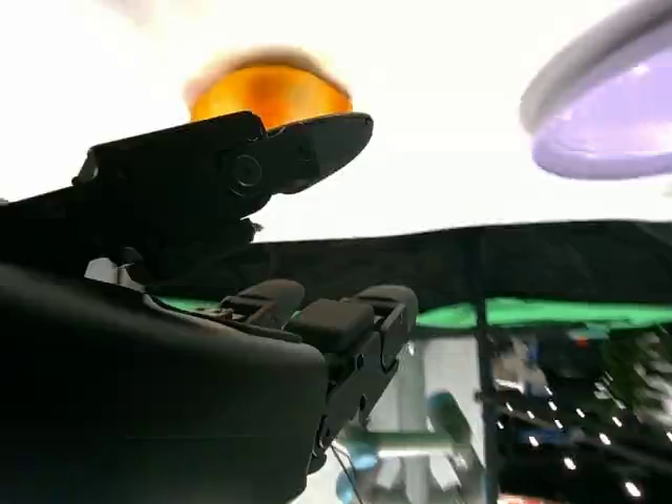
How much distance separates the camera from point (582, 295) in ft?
2.773

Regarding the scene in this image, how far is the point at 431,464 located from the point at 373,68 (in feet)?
4.222

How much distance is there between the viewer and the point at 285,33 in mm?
203

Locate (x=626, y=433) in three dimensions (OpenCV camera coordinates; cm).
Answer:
(277.7, 170.2, 390.5)

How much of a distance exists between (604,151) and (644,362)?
4.418 meters

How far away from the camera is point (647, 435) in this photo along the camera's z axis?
3.771 m

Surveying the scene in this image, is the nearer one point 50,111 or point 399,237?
point 50,111

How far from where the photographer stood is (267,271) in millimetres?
824

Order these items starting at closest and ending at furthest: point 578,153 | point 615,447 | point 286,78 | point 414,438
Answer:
1. point 286,78
2. point 578,153
3. point 414,438
4. point 615,447

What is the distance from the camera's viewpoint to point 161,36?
20.2cm

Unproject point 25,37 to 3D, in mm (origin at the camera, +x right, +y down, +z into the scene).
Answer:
(-153, -108, 200)

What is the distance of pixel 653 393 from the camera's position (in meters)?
3.671

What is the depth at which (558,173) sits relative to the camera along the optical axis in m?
0.330

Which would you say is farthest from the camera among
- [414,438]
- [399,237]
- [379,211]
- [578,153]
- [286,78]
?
[414,438]

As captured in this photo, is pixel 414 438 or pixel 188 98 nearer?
pixel 188 98

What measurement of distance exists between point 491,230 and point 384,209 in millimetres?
442

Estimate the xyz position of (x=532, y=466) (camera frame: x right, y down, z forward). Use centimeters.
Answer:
(206.4, 222.3, 428.9)

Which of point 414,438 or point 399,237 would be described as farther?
point 414,438

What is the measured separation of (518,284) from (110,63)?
80.6cm

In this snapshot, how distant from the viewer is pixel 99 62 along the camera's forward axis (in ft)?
0.717

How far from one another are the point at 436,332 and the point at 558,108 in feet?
2.914

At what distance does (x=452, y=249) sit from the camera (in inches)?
32.87

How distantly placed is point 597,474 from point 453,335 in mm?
4269
